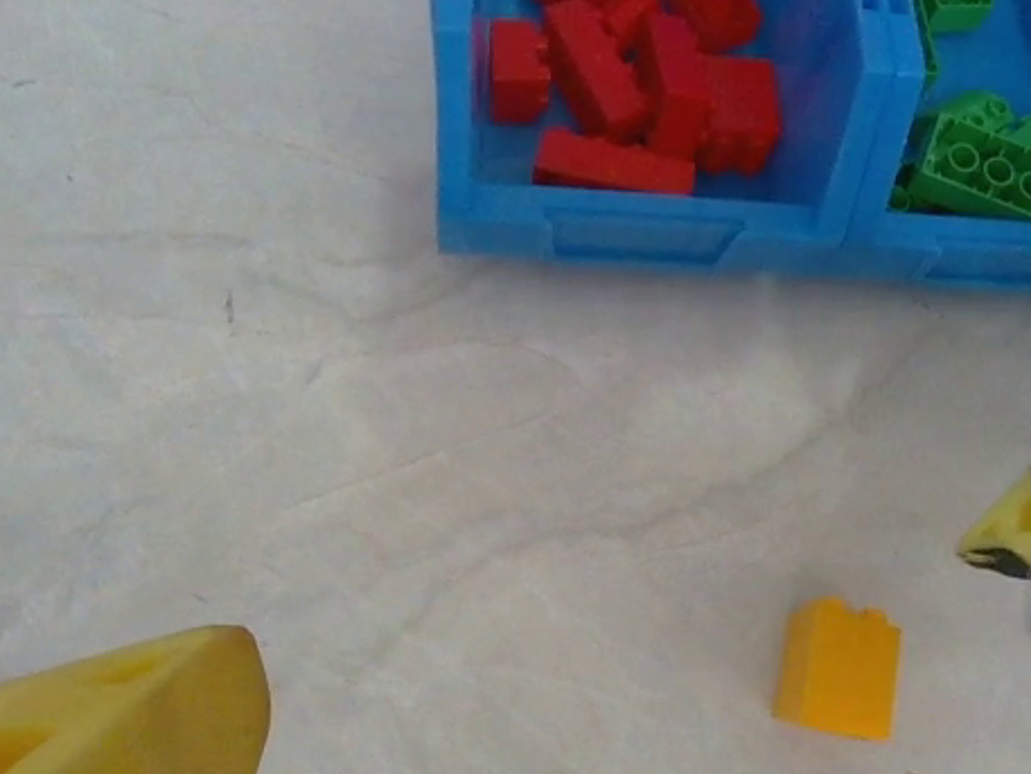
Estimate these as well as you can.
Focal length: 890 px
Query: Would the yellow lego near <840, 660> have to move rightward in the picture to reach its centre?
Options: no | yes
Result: no
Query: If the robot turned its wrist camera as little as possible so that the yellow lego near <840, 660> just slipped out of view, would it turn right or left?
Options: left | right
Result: left
